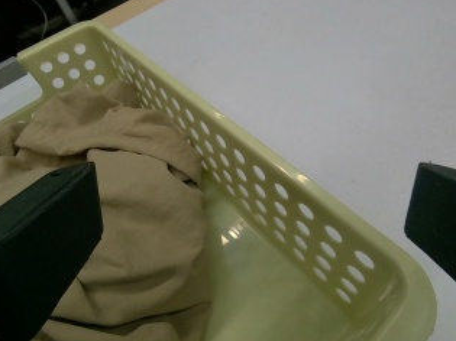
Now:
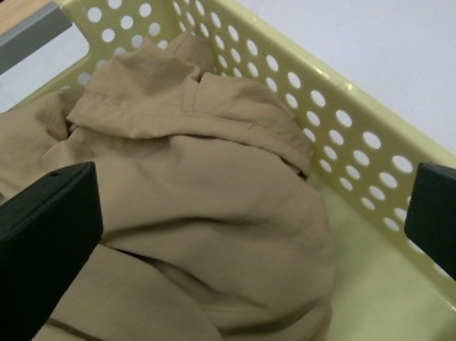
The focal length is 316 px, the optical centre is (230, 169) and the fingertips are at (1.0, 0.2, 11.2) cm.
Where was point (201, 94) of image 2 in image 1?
[115, 120]
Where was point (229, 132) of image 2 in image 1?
[129, 145]
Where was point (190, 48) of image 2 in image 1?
[117, 90]
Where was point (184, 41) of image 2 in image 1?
[114, 85]
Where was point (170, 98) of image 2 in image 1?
[94, 125]
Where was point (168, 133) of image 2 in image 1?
[85, 148]
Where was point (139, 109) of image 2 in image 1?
[71, 134]
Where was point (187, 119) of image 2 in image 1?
[101, 137]
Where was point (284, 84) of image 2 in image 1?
[186, 120]
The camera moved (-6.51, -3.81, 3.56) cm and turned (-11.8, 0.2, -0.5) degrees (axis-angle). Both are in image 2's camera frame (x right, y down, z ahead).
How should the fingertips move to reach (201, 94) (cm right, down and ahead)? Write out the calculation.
In image 1: (115, 120)
Lens distortion: small
Corrected for the turn = (115, 120) rotated by (11.8, -0.2, 0.5) degrees = (108, 49)
Parallax in x = 108 - 201 = -93 px
Pixels from centre = 108 - 230 = -122 px
Depth = (focal length * move right - pixels from centre * move ahead) / parallax = (316 * (-6.51) - (-122) * 3.56) / (-93) = (-2057.16 - (-434.32)) / (-93) = -1622.84 / (-93) = 17.4 cm
Right of the camera = (x - centre x) * depth / focal length = (201 - 230) * 17.4 / 316 = -1.6 cm
Down from the camera = (y - centre y) * depth / focal length = (94 - 169) * 17.4 / 316 = -4.1 cm
From the fingertips = (right, down, depth) - fingertips = (-1.6, -4.1, 17.4) - (1.0, 0.2, 11.2) = (-2.6, -4.3, 6.2) cm
Between the fingers? no
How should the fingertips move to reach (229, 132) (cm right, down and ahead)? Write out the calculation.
In image 1: (129, 145)
Lens distortion: small
Corrected for the turn = (129, 145) rotated by (11.8, -0.2, 0.5) degrees = (124, 77)
Parallax in x = 124 - 229 = -105 px
Pixels from centre = 124 - 230 = -106 px
Depth = (focal length * move right - pixels from centre * move ahead) / parallax = (316 * (-6.51) - (-106) * 3.56) / (-105) = (-2057.16 - (-377.36)) / (-105) = -1679.8 / (-105) = 16.0 cm
Right of the camera = (x - centre x) * depth / focal length = (229 - 230) * 16.0 / 316 = -0.1 cm
Down from the camera = (y - centre y) * depth / focal length = (132 - 169) * 16.0 / 316 = -1.9 cm
From the fingertips = (right, down, depth) - fingertips = (-0.1, -1.9, 16.0) - (1.0, 0.2, 11.2) = (-1.1, -2.1, 4.8) cm
Between the fingers? no
